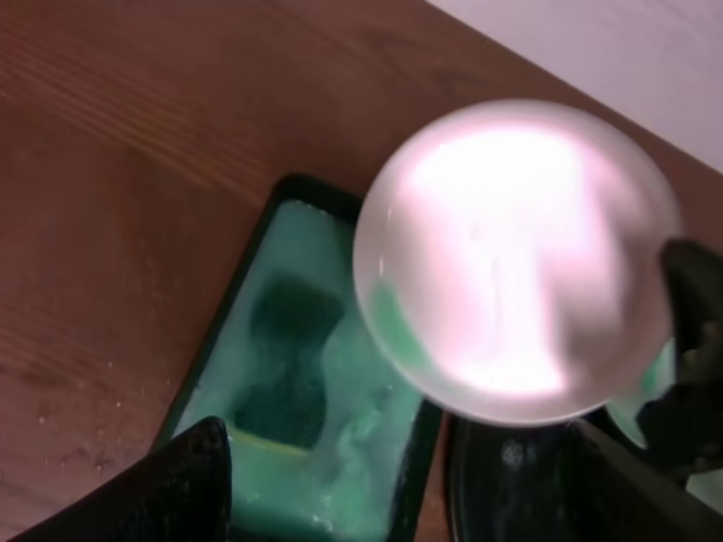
- depth check: the spot at pixel (255, 24) beyond the spot at pixel (636, 490)?
= yes
- How far do you reckon the spot at pixel (11, 306) is from the spot at pixel (398, 316) (centimeters)? Number only.
= 27.8
- What's the distance to the spot at pixel (11, 306) from the camera position (centimeters)? Number only.
= 35.2
- Give an estimate of the distance between the spot at pixel (677, 232) and the spot at pixel (636, 490). (Unit: centimeters) Number only.
= 21.6
